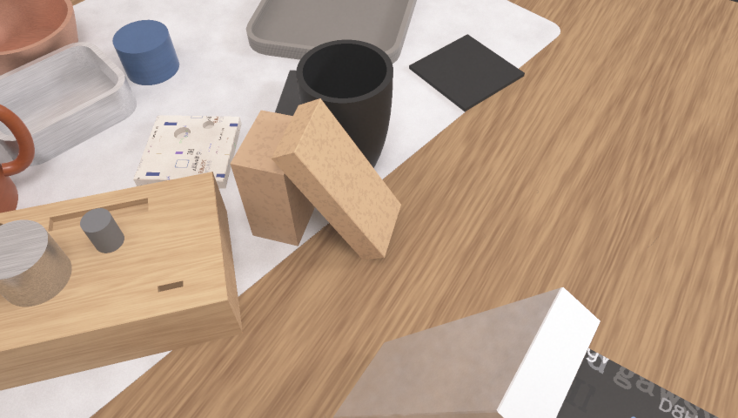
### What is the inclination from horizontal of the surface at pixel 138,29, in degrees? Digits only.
0

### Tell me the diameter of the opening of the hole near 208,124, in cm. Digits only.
0.9

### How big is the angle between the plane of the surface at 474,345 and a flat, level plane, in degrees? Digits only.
62

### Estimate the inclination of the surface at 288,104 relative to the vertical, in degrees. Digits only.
90

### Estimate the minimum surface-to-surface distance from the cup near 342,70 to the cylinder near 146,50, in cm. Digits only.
15.9

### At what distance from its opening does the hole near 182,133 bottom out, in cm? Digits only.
0.6

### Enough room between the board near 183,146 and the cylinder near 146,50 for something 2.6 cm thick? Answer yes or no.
yes

